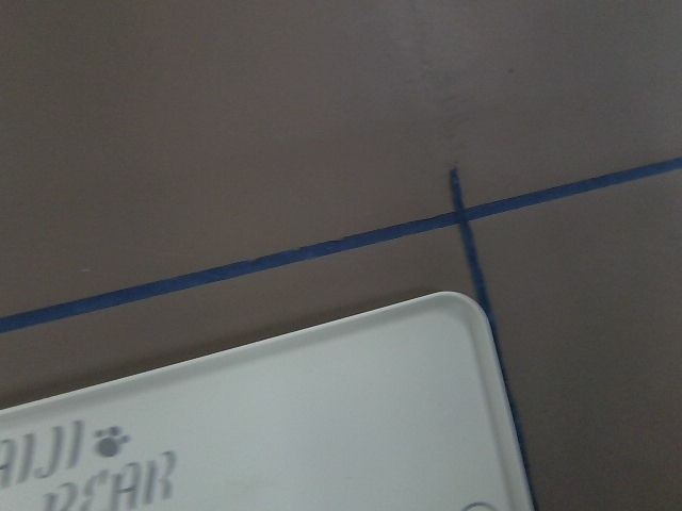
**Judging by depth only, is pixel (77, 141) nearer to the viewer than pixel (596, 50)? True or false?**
true

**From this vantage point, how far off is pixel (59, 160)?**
34.3 cm

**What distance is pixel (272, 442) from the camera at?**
34.1 cm

